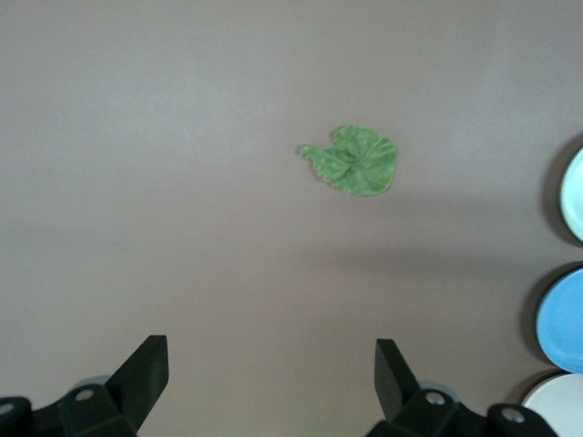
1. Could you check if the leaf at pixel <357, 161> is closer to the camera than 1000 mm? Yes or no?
Yes
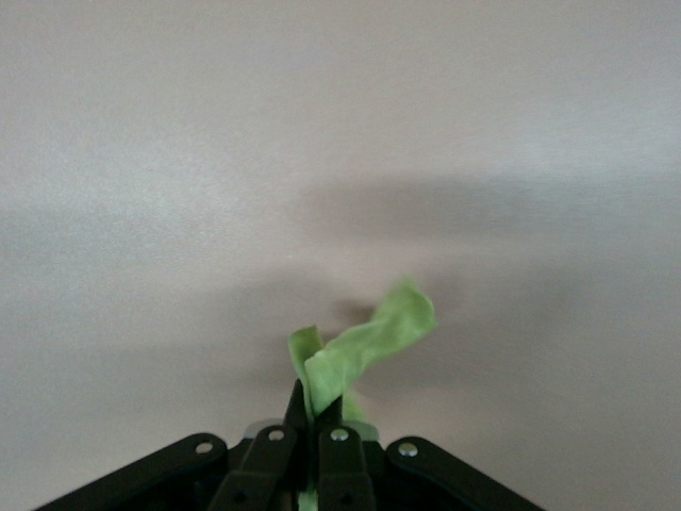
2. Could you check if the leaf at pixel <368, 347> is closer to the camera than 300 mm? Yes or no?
Yes
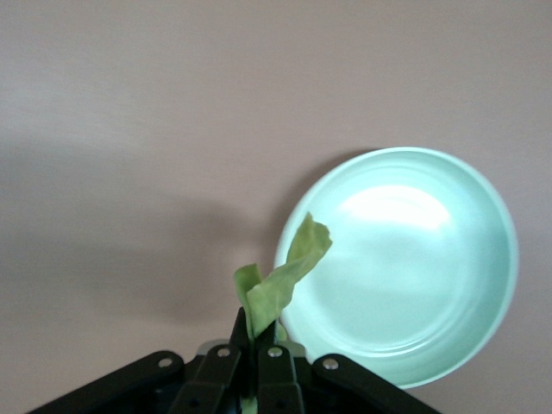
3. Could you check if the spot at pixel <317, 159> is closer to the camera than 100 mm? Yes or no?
No
